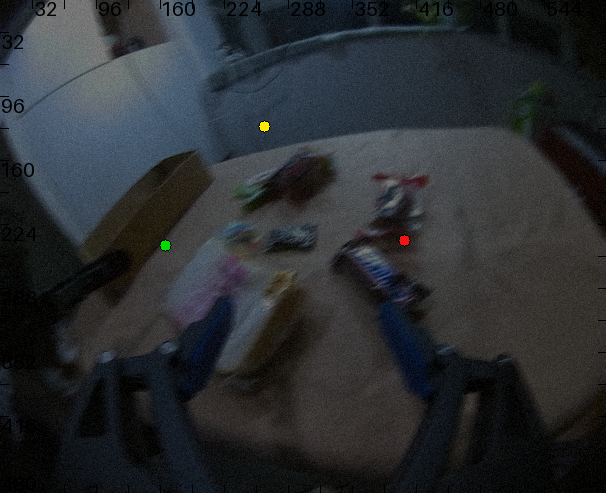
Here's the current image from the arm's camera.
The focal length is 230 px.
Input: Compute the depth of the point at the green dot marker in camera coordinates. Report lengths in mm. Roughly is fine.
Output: Somewhere near 292 mm.
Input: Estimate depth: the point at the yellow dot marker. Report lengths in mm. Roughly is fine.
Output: Around 761 mm.
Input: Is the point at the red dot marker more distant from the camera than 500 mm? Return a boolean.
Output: false
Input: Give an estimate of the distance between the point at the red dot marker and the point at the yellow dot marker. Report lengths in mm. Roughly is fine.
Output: They're about 740 mm apart.
